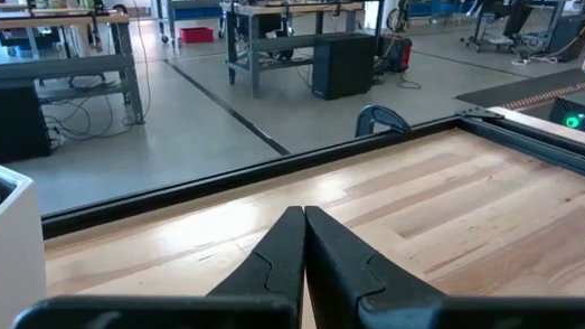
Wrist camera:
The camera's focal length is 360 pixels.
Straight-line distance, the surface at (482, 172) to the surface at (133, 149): 8 feet.
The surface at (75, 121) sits 9 feet from the camera.
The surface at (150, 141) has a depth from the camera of 8 feet.
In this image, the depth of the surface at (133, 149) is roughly 8 feet.
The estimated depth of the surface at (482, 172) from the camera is 2 feet.
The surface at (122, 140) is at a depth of 8 feet.
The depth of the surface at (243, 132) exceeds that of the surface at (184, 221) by 8 feet.
